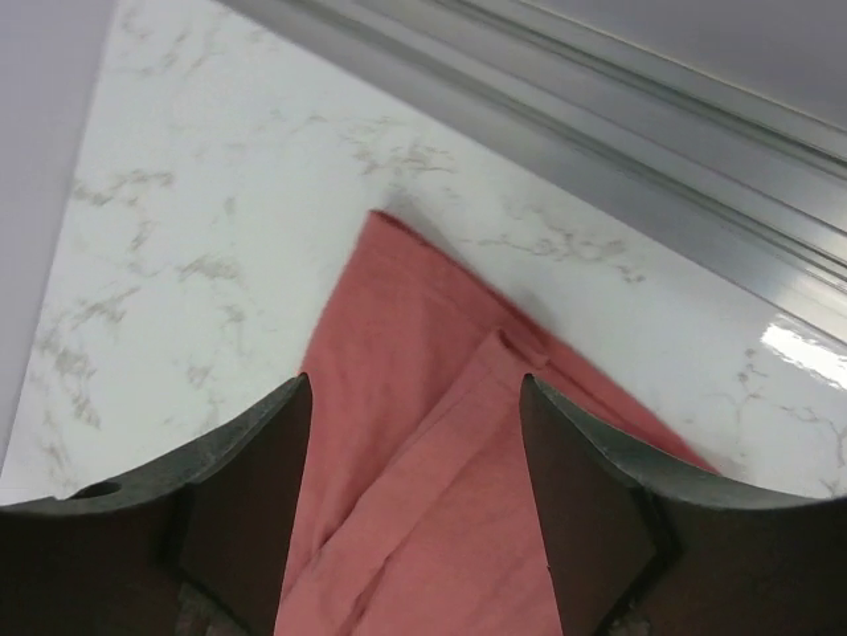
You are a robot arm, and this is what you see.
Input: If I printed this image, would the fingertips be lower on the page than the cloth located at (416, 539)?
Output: no
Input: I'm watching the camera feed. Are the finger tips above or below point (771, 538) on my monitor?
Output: above
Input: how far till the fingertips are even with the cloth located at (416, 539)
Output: about 1.3 centimeters
